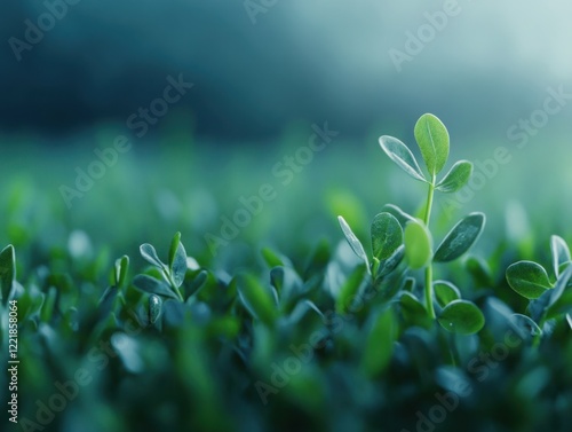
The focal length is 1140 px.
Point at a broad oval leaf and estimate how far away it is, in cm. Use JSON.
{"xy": [380, 344], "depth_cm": 30.2}
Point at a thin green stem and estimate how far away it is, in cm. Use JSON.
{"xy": [429, 265], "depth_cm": 31.0}
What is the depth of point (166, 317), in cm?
32.5
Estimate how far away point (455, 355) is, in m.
0.31
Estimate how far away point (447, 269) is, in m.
0.38
